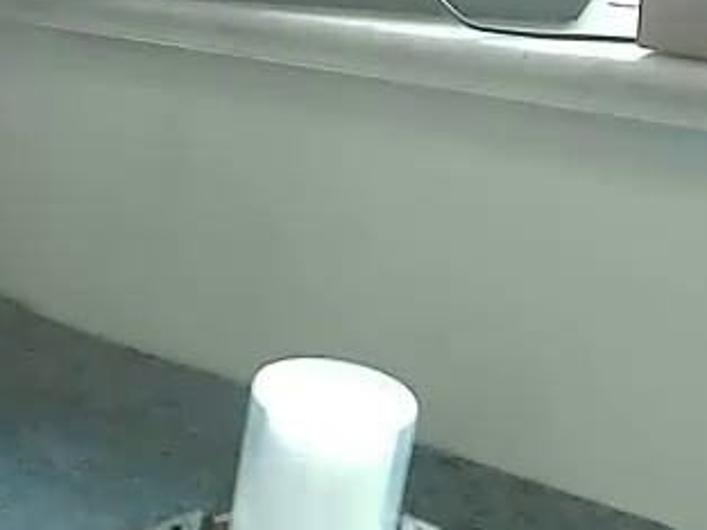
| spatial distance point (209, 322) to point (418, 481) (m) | 0.205 |
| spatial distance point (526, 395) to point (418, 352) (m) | 0.074 |
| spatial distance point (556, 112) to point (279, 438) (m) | 0.440 |
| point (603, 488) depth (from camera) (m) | 0.597 |
